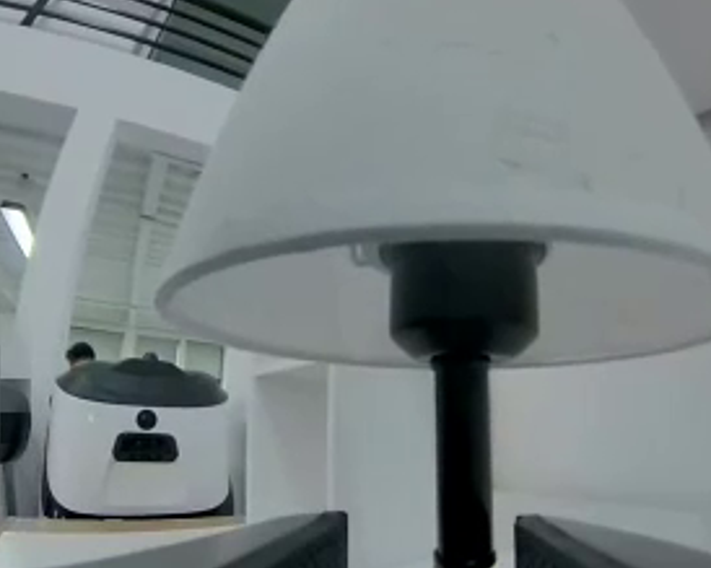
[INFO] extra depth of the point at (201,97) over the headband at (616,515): no headband in view
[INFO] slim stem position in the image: (457,426)
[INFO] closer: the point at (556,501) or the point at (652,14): the point at (652,14)
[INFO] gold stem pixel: not in this picture
